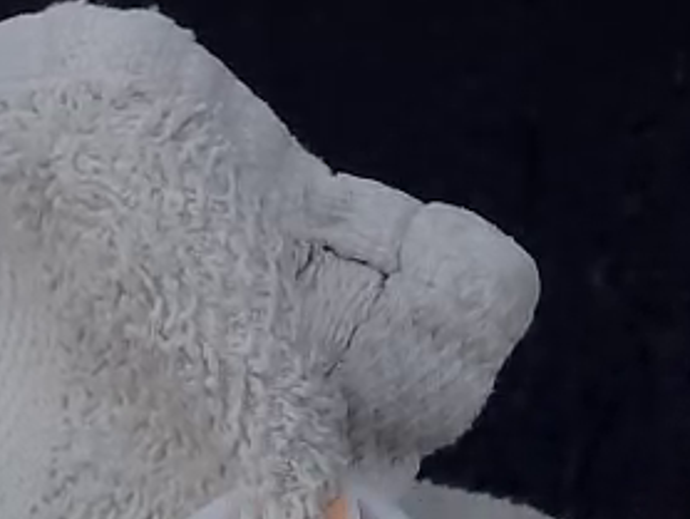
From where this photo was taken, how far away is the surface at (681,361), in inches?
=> 7.6 inches
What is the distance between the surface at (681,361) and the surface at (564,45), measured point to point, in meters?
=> 0.067 meters
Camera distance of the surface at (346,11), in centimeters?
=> 25.6 centimeters
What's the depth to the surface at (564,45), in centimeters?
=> 23.5 centimeters
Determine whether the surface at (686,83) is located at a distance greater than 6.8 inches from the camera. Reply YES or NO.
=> YES
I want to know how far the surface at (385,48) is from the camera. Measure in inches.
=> 9.7 inches
